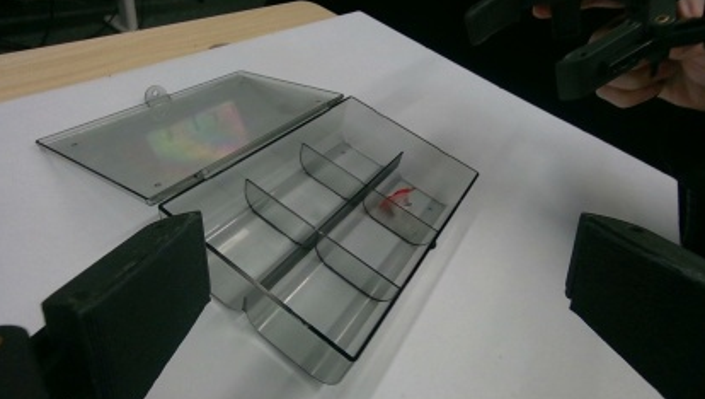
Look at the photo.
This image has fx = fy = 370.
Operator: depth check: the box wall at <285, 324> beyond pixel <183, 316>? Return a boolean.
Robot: True
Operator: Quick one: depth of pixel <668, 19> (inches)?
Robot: 6.9 inches.
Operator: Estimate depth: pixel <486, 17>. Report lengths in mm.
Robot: 255 millimetres.
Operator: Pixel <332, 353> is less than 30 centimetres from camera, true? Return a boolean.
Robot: True
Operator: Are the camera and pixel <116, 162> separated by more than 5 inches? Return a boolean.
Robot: True
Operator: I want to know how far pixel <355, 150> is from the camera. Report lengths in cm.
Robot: 32.9 centimetres.
